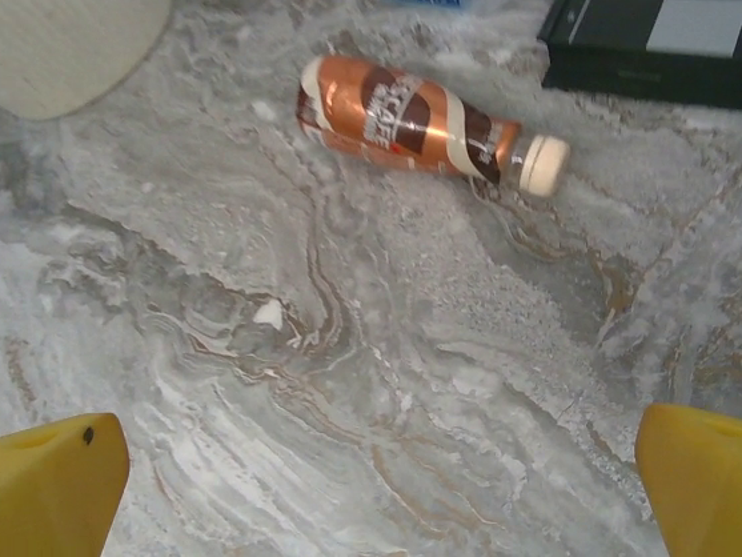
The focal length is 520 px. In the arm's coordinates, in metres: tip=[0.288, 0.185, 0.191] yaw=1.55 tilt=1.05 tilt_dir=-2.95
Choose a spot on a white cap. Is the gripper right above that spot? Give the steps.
White cap: at (548, 156)
Going straight down, the gripper lands at: (512, 514)
Error right in the picture ~ 0.048 m
Error up in the picture ~ 0.162 m
Picture right, in the arm's axes = (cos(yaw), sin(yaw)) = (cos(1.55), sin(1.55)) = (0.021, 1.000)
Picture up, in the arm's axes = (-sin(yaw), cos(yaw)) = (-1.000, 0.021)
Move = error right * picture right + error up * picture up = 0.048 * (0.021, 1.000) + 0.162 * (-1.000, 0.021) = (-0.161, 0.051) m
Target = tip + move = (0.288, 0.185) + (-0.161, 0.051) = (0.127, 0.236) m
Distance to move = sqrt((-0.161)**2 + 0.051**2) = 0.169 m
Lined up (within 0.02 m)? 0.169 >= 0.02, so no
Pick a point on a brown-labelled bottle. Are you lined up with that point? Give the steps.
Brown-labelled bottle: at (384, 116)
Going straight down, the gripper lands at: (512, 514)
Error right in the picture ~ -0.034 m
Error up in the picture ~ 0.197 m
Picture right, in the arm's axes = (cos(yaw), sin(yaw)) = (cos(1.55), sin(1.55)) = (0.021, 1.000)
Picture up, in the arm's axes = (-sin(yaw), cos(yaw)) = (-1.000, 0.021)
Move = error right * picture right + error up * picture up = -0.034 * (0.021, 1.000) + 0.197 * (-1.000, 0.021) = (-0.198, -0.030) m
Target = tip + move = (0.288, 0.185) + (-0.198, -0.030) = (0.090, 0.155) m
Distance to move = sqrt((-0.198)**2 + (-0.030)**2) = 0.200 m
Lined up (within 0.02 m)? 0.200 >= 0.02, so no
